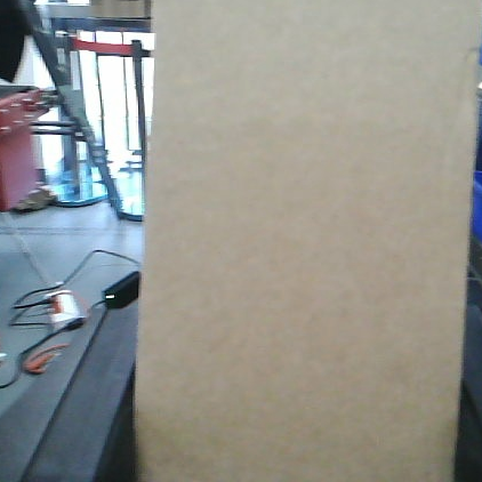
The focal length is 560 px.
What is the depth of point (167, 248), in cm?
8.0
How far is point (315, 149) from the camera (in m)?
0.081
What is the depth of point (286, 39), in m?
0.080
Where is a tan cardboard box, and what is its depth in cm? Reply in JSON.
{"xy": [307, 162], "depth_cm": 8.1}
